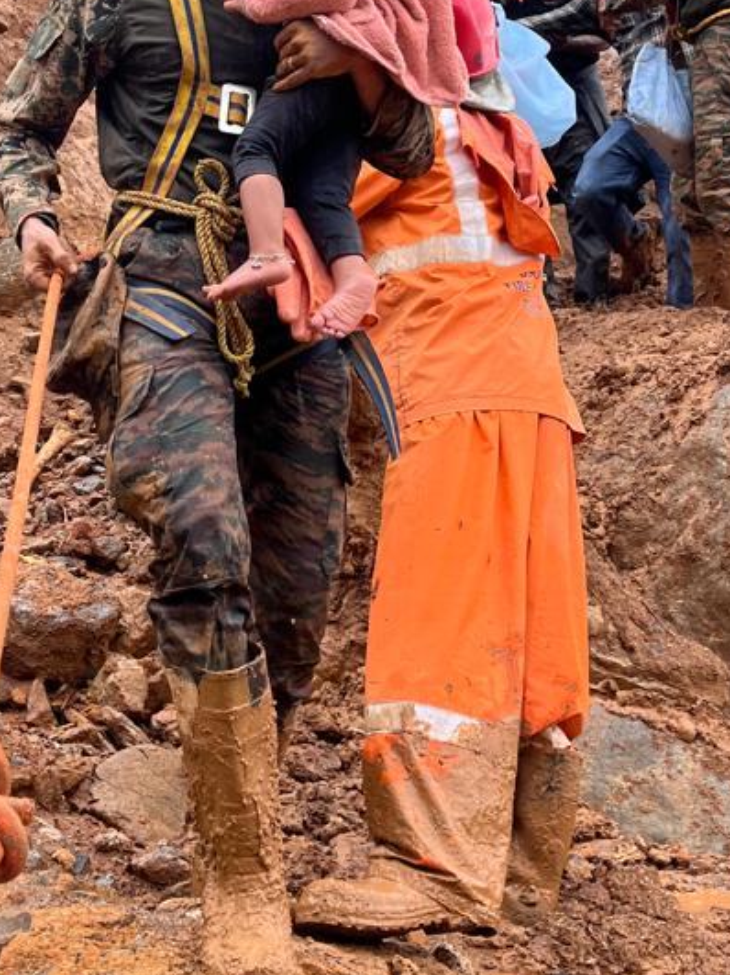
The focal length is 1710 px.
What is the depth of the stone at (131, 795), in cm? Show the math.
Edges: (146, 742), (146, 848)
Actual size ≈ 20.2 cm
Size in pixels = 848 − 742 = 106 px
Distance = focal length × actual size / size in pixels = 1710 × 20.2 / 106 = 325.9 cm
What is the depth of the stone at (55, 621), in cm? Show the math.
Edges: (61, 563), (61, 683)
Actual size ≈ 26.6 cm
Size in pixels = 683 − 563 = 120 px
Distance = focal length × actual size / size in pixels = 1710 × 26.6 / 120 = 379.1 cm
